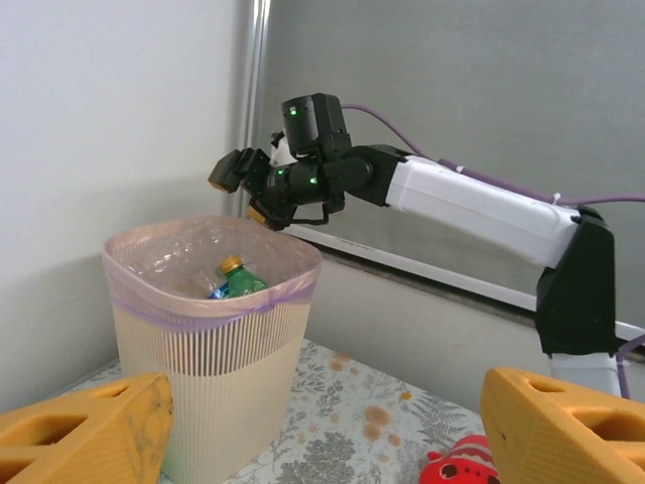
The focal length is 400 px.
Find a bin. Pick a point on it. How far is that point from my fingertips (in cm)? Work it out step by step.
Where the fingertips would meet: at (326, 390), depth ≈ 9.3 cm
Bin: at (227, 352), depth ≈ 44.9 cm
Forward = object depth - fingertip depth = 44.9 - 9.3 = 35.6 cm
Right of the fingertips ≈ -10.5 cm
Down from the fingertips ≈ 9.0 cm
Total distance = √(forward² + right² + down²) = √(35.6² + (-10.5)² + 9.0²) = 38.2 cm
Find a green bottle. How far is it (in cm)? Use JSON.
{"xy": [245, 282], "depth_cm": 55.4}
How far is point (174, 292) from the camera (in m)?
0.409
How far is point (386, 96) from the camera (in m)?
0.786
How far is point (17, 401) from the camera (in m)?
0.628
